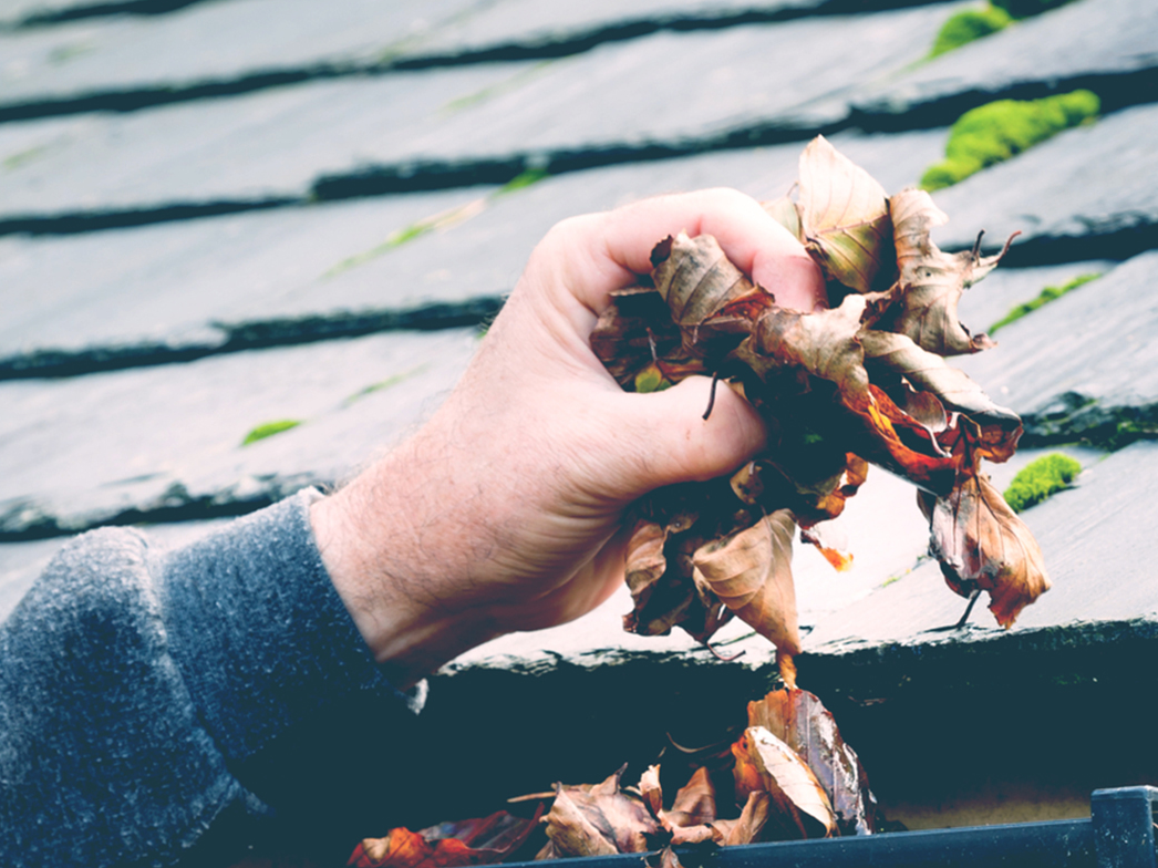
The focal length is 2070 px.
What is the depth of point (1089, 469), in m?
0.792
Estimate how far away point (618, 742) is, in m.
0.765
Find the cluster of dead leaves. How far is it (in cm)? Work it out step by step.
Pixel: (820, 409)
Endpoints: (783, 669), (868, 175)
Size in pixels = √((868 − 783)² + (669 − 175)²) = 501 px
Real size ≈ 15.8 cm
Depth = focal length × real size / size in pixels = 2070 × 15.8 / 501 = 65.3 cm
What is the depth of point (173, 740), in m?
0.735
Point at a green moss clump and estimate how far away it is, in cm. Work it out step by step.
Pixel: (1006, 132)
Endpoints: (922, 176), (1095, 95)
Size in pixels = √((1095 − 922)² + (176 − 95)²) = 191 px
Real size ≈ 9.5 cm
Depth = focal length × real size / size in pixels = 2070 × 9.5 / 191 = 103.0 cm
